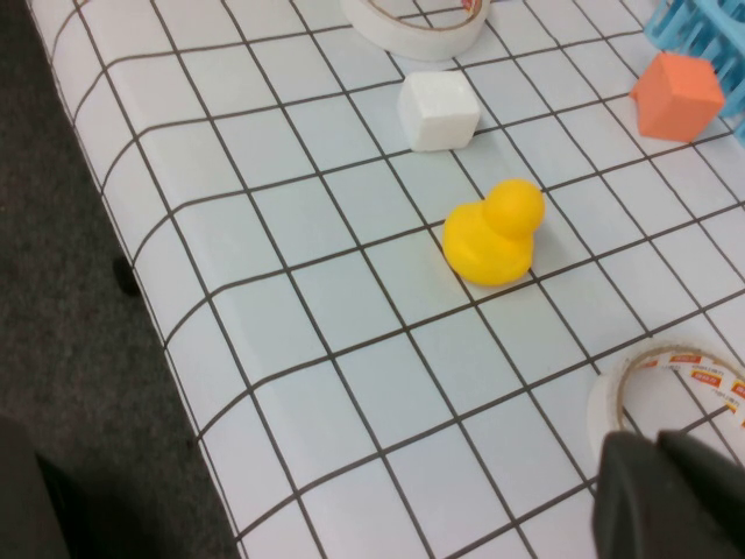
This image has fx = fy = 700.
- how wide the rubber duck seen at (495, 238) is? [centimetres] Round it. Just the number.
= 4
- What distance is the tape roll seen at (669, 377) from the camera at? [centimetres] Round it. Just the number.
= 35
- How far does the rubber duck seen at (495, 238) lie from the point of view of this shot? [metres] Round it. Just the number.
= 0.35
